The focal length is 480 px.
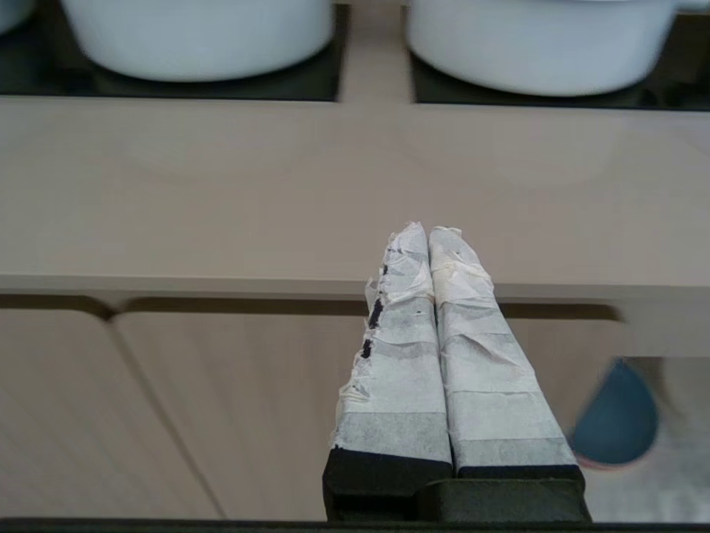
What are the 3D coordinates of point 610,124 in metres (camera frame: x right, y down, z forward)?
(0.262, -0.146, 0.481)

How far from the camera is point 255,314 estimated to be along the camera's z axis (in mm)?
355

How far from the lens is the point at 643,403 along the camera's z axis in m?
0.693

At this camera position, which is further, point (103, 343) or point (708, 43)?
point (708, 43)

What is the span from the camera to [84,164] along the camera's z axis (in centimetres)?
44.2

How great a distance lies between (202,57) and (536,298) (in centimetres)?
41.9

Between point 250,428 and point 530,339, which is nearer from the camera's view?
point 530,339

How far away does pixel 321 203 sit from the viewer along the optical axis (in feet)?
1.302

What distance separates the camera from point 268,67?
1.808 ft

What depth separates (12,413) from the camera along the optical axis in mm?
470

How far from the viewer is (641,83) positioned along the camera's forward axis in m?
0.545

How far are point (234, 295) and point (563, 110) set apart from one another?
390 millimetres

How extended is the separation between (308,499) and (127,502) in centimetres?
23.3

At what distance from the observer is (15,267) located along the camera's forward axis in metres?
0.352

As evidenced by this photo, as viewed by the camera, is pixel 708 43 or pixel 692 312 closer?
pixel 692 312

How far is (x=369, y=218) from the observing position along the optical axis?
382mm

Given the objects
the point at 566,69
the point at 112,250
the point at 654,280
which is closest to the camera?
the point at 654,280

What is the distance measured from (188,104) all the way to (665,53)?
593 mm

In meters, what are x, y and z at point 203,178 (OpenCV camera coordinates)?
(-0.129, -0.075, 0.423)

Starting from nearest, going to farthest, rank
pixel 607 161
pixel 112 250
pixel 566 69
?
pixel 112 250
pixel 607 161
pixel 566 69

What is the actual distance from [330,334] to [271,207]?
11.4 centimetres

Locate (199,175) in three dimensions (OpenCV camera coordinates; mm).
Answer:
(-133, -78, 427)

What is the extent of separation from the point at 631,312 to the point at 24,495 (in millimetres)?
718
